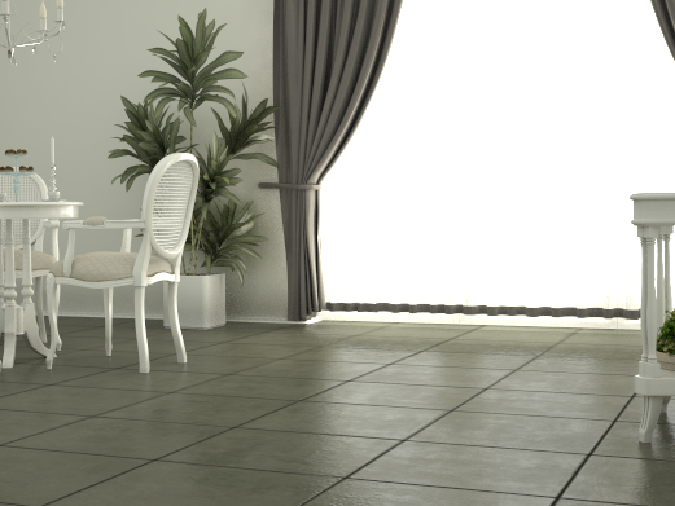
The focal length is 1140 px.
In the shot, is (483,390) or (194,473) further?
(483,390)

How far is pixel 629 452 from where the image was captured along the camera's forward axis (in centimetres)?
368

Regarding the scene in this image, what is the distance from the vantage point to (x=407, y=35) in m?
7.51

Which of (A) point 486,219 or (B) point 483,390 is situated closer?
(B) point 483,390

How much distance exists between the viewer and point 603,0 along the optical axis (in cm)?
707

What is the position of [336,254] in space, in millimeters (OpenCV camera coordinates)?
(-13, 7, 7688)

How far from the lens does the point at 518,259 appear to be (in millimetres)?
7336

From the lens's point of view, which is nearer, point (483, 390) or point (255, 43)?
point (483, 390)

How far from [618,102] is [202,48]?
2.60 meters

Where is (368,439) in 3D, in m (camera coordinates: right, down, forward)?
(0.10, 0.62, 3.85)

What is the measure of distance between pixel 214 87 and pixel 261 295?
5.05 feet

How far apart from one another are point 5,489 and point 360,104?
4.78 metres

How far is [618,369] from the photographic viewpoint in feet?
18.3

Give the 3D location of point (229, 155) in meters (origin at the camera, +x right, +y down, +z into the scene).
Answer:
(-0.69, -0.63, 7.32)

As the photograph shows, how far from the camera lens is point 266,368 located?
5602 millimetres

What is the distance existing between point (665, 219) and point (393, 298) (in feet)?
12.7

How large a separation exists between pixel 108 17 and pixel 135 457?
546 cm

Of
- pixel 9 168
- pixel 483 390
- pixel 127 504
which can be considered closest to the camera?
pixel 127 504

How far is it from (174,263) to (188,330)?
1729 millimetres

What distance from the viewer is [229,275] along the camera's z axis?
8.06m

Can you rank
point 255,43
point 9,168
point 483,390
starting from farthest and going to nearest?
point 255,43 > point 9,168 > point 483,390

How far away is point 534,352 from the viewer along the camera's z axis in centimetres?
623

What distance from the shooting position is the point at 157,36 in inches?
322
